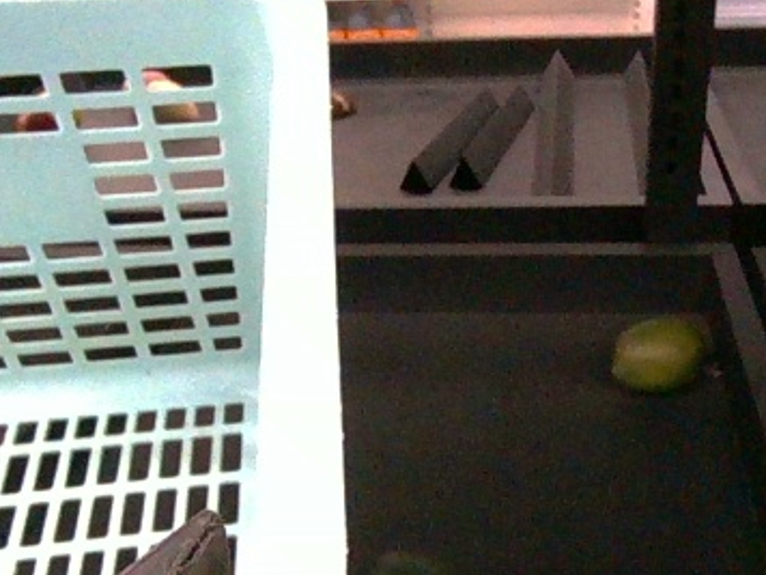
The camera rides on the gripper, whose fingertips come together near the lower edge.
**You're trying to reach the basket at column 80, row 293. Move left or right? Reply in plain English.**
The basket at column 80, row 293? left.

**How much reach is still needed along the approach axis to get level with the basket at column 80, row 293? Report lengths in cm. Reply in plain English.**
26.9 centimeters from the fingertips.

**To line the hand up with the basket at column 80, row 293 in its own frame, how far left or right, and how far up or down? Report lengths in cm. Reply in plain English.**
Move the gripper 20.1 centimeters left and 9.7 centimeters down.

